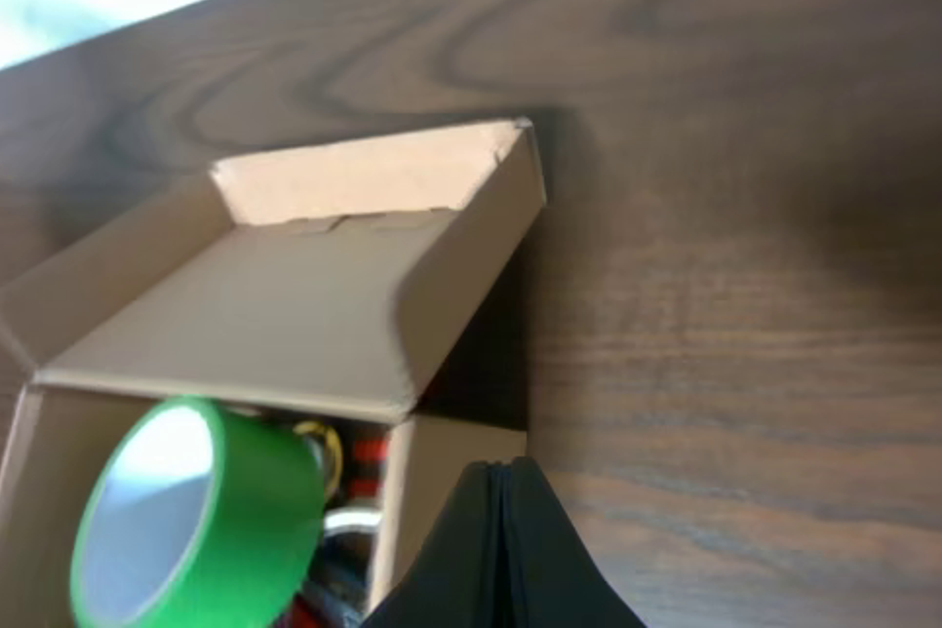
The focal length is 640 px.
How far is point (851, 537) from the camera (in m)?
0.218
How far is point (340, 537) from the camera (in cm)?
26.4
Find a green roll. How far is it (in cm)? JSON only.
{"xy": [205, 508], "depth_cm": 21.9}
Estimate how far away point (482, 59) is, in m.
0.344
